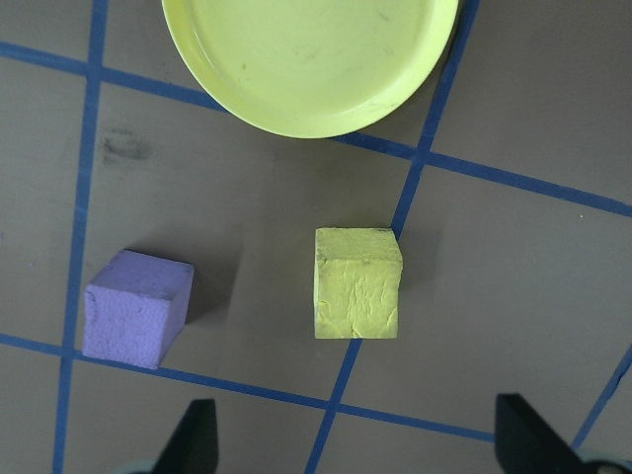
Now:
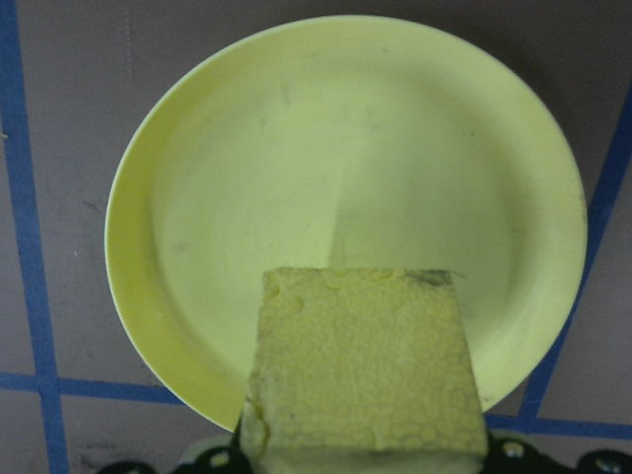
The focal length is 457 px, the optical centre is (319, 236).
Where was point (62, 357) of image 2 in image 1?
[109, 48]
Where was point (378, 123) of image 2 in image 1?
out of view
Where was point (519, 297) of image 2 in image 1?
[422, 37]
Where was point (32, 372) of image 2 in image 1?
[84, 59]
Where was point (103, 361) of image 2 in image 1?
[136, 56]
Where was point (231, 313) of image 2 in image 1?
[231, 26]
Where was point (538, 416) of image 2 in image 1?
[431, 149]
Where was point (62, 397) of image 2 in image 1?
[102, 83]
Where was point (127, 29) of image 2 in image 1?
out of view
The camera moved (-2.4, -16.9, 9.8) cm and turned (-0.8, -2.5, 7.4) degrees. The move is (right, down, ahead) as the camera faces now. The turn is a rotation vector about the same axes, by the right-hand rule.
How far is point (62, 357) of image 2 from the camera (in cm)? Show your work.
In image 1: (109, 48)
Lens distortion: small
With the camera's turn undone = (109, 48) rotated by (0.8, 2.5, -7.4) degrees = (109, 71)
Shift in y = 71 - 357 = -286 px
Pixels from centre = 71 - 236 = -165 px
Depth = (focal length · move down - pixels from centre · move ahead) / shift = (457 · (-16.9) - (-165) · 9.8) / (-286) = (-7723.3 - (-1617)) / (-286) = -6106.3 / (-286) = 21.4 cm
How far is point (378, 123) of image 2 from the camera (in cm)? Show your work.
In image 1: out of view, so can't triangulate
Estimated depth ≈ 17.4 cm
